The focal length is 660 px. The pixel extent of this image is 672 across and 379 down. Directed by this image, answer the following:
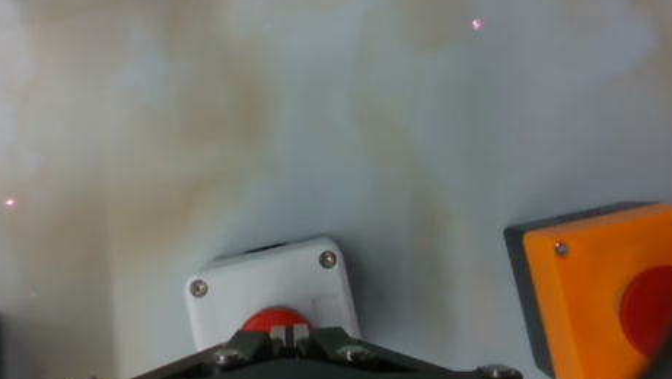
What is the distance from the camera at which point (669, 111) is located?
14.51 inches

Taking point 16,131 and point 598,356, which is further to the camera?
point 16,131

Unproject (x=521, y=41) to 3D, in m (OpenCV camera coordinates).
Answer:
(0.101, -0.081, 0.364)

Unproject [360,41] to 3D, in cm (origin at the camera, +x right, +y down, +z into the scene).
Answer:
(1.4, -8.1, 35.9)

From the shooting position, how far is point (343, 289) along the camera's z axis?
0.29 metres

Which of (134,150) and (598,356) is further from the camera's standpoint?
(134,150)

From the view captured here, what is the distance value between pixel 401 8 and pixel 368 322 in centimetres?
17.3

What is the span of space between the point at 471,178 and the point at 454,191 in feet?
0.04

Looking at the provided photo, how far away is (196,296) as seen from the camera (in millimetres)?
288

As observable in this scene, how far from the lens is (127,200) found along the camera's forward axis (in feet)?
1.16

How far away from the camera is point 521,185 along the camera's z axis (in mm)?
365

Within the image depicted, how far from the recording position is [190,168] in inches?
13.96

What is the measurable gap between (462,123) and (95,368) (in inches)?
9.36

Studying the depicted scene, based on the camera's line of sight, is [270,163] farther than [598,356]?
Yes

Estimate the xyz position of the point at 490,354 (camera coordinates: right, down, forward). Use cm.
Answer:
(8.3, 8.8, 36.4)

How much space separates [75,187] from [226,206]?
0.08 metres

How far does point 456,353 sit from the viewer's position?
1.191 feet

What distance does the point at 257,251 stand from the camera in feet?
1.06

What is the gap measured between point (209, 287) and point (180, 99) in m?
0.12

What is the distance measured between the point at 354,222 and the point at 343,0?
0.12m

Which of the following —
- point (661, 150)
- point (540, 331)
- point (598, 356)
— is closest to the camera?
point (598, 356)

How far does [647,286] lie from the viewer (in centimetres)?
28.1

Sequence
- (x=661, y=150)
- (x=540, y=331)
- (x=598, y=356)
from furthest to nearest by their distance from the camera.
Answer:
(x=661, y=150)
(x=540, y=331)
(x=598, y=356)
